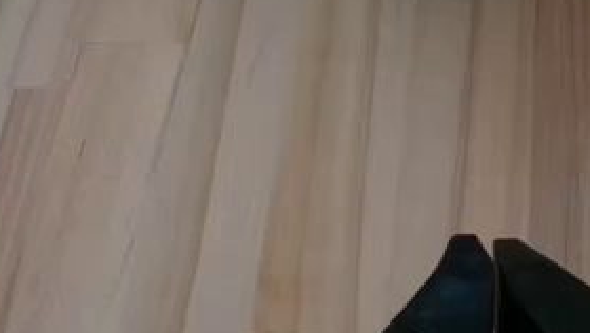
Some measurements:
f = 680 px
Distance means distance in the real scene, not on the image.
distance from pixel [357, 148] to pixel [194, 20] is roughly 93 mm
The z-distance from the camera to pixel [544, 171] is 222 mm.
Pixel [232, 331] appears at a camera distance of 239 mm.
The picture puts pixel [194, 20] at a depth of 292 mm.
In camera coordinates, pixel [445, 38] has a depth of 252 mm.
Looking through the camera, pixel [49, 64] is about 306 mm away.
The depth at pixel [127, 228] is 266 mm.
